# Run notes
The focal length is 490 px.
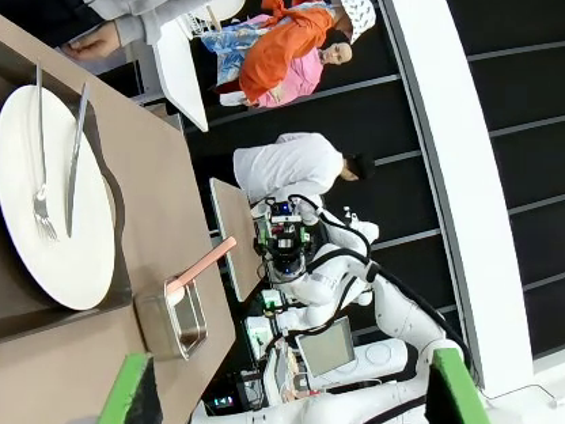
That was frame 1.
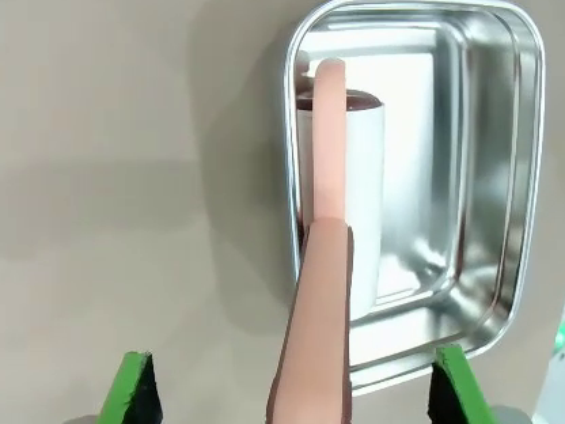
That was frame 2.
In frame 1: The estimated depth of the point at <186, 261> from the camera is 1.06m.
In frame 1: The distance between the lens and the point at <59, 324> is 0.44m.
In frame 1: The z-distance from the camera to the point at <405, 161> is 4.66m.
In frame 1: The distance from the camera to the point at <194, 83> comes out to 1.78m.
